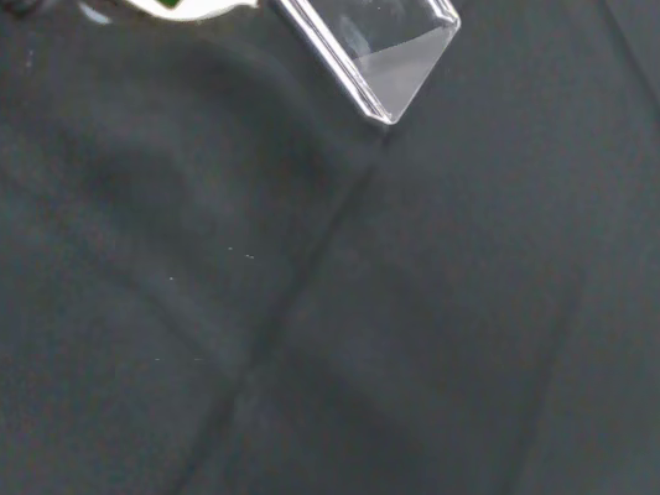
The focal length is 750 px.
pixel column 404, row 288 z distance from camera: 0.429 m.
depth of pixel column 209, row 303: 0.345 m.
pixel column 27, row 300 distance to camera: 0.294 m.
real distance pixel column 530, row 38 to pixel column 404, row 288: 0.214 m.
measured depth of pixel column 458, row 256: 0.462 m.
